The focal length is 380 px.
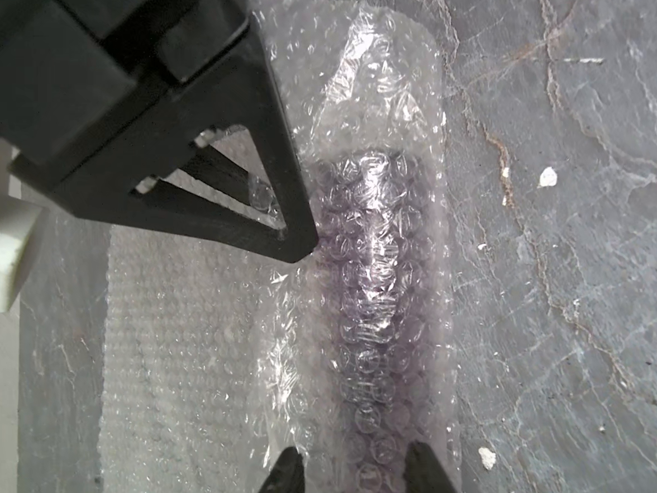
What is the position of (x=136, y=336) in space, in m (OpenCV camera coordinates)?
(-0.153, 0.068, 0.309)

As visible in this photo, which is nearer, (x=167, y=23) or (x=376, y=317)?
(x=167, y=23)

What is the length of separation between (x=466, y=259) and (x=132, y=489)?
0.979 ft

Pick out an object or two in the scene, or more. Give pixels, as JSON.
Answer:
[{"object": "bubble wrap", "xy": [376, 266]}]

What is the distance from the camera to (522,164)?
15.6cm

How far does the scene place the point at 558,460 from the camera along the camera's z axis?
136 mm

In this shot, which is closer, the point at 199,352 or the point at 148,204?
the point at 148,204

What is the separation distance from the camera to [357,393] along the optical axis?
187 mm

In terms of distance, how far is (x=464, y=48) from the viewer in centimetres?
17.7

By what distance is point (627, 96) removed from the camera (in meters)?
0.137

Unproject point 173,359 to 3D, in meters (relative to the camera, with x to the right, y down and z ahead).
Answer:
(-0.111, 0.077, 0.277)

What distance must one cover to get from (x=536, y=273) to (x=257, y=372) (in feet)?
0.536

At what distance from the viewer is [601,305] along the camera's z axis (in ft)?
0.441

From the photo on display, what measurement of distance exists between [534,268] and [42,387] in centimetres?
46.9

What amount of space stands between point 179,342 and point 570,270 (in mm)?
248

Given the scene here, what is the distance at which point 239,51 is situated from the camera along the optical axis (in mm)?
90

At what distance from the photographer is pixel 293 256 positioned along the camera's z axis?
0.149 metres

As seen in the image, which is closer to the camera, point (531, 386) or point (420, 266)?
point (531, 386)
